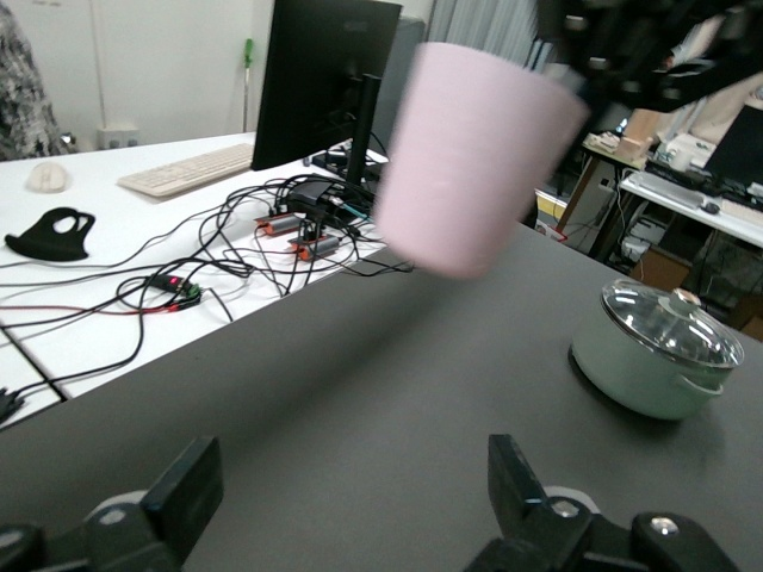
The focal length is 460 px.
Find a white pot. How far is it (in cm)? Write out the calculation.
Position in the image: (661, 356)
Opposite edges: (623, 405), (691, 294)
Size in pixels = √((691 - 623)² + (405 - 294)²) = 130 px
Real size ≈ 21.9 cm
Distance = focal length × real size / size in pixels = 460 × 21.9 / 130 = 77.5 cm
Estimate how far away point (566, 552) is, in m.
0.09
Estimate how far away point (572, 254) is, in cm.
127.4
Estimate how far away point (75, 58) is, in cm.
185.8
